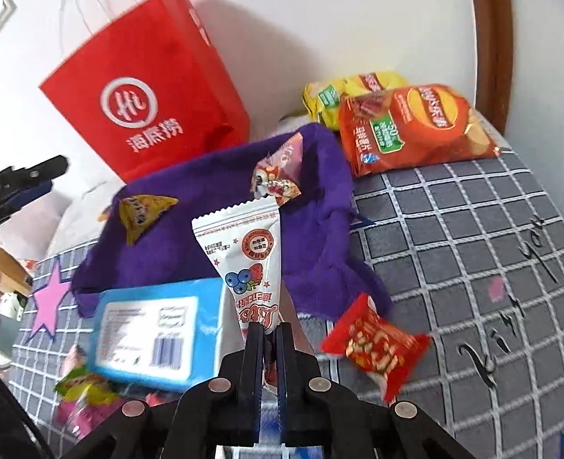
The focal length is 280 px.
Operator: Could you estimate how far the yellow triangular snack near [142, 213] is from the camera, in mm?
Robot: around 343 millimetres
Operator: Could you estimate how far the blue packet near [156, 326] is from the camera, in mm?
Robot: around 194 millimetres
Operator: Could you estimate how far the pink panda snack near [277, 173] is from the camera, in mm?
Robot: around 273 millimetres
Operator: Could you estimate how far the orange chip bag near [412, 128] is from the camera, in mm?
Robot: around 270 millimetres
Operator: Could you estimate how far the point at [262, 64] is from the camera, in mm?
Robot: around 396 millimetres
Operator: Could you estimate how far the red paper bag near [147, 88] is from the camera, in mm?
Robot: around 292 millimetres
